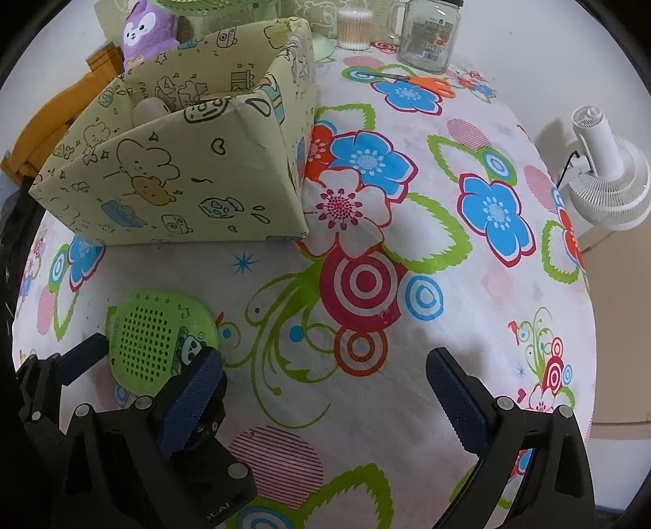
Prompt: Out of the box near column 183, row 179 and the surface at column 411, row 345, which one is the farther away?
Response: the surface at column 411, row 345

Prompt: Which of the surface at column 178, row 157 and the surface at column 413, row 447 is the camera farther from?
Response: the surface at column 413, row 447

Prompt: Estimate the distance between the camera and the surface at column 191, row 460. In millimetres, please.
Response: 65 mm

Prompt: From where the camera sits, does the surface at column 458, row 226 lie nearer than the surface at column 378, row 86? Write 1 for yes and 0 for no.
Response: 1

Prompt: From this vantage point, how far off is the surface at column 389, row 325 in millimetres?
Response: 137 mm

Prompt: need distance the surface at column 378, row 86 to the box near column 183, row 179
In millimetres, please.
Response: 257 mm

Prompt: Measure the surface at column 191, row 460 to the surface at column 178, row 157, straight line. In millimetres, please.
Response: 114 mm

